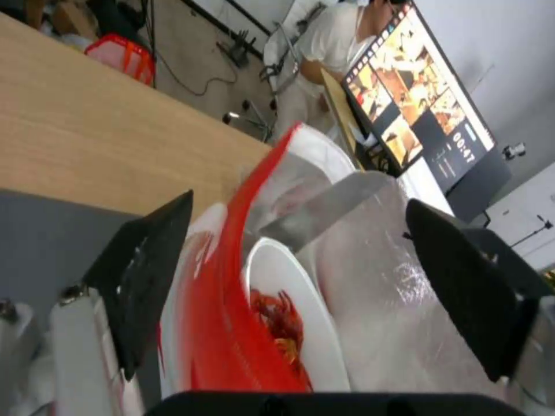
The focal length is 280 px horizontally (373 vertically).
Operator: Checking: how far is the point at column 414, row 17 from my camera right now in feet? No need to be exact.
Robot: 4 feet.
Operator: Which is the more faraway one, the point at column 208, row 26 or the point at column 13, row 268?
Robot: The point at column 208, row 26.
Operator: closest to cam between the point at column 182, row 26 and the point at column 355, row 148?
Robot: The point at column 355, row 148.
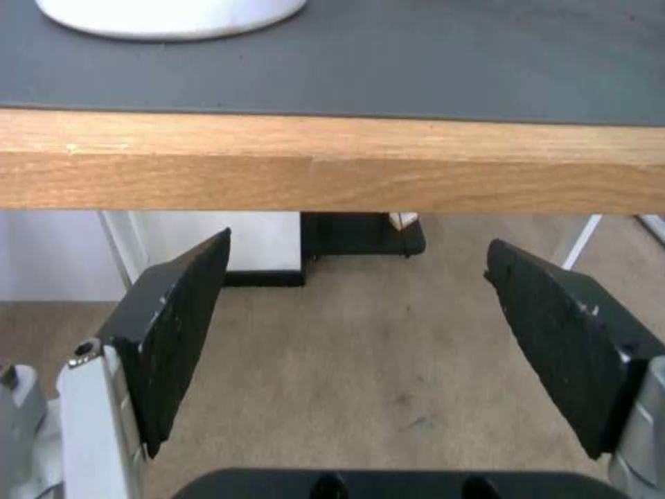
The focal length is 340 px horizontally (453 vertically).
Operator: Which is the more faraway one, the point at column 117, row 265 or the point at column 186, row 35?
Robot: The point at column 117, row 265.
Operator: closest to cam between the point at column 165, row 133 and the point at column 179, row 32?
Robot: The point at column 165, row 133.
